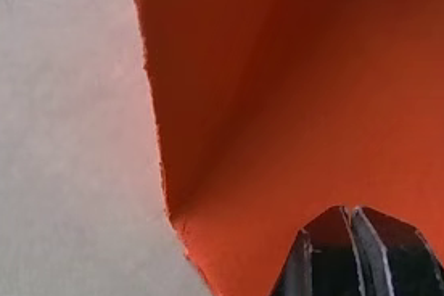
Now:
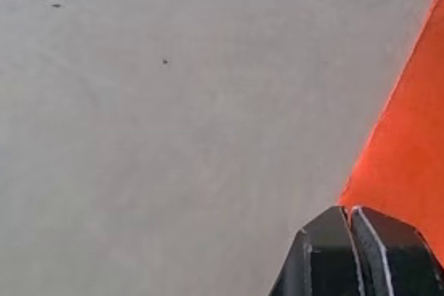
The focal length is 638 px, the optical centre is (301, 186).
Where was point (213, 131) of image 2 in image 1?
[126, 32]
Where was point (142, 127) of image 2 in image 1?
[57, 30]
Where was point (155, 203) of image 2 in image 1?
[69, 96]
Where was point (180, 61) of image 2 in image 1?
out of view
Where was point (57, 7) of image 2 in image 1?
out of view
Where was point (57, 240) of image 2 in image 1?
out of view
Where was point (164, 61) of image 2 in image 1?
out of view
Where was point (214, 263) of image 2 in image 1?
[126, 146]
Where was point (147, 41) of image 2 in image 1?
out of view
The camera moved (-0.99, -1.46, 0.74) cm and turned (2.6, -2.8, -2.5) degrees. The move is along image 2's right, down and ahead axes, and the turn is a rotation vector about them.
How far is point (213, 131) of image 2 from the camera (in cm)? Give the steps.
In image 1: (126, 32)
Lens distortion: small
With the camera's turn undone = (126, 32) rotated by (-2.6, 2.8, 2.5) degrees = (167, 57)
Shift in y = 57 - 131 = -74 px
Pixels from centre = 57 - 186 = -129 px
Depth = (focal length * move down - pixels from centre * move ahead) / shift = (638 * (-1.46) - (-129) * 0.74) / (-74) = (-931.48 - (-95.46)) / (-74) = -836.02 / (-74) = 11.3 cm
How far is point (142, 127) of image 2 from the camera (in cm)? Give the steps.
In image 1: (57, 30)
Lens distortion: small
With the camera's turn undone = (57, 30) rotated by (-2.6, 2.8, 2.5) degrees = (101, 53)
Shift in y = 53 - 127 = -74 px
Pixels from centre = 53 - 186 = -133 px
Depth = (focal length * move down - pixels from centre * move ahead) / shift = (638 * (-1.46) - (-133) * 0.74) / (-74) = (-931.48 - (-98.42)) / (-74) = -833.06 / (-74) = 11.3 cm
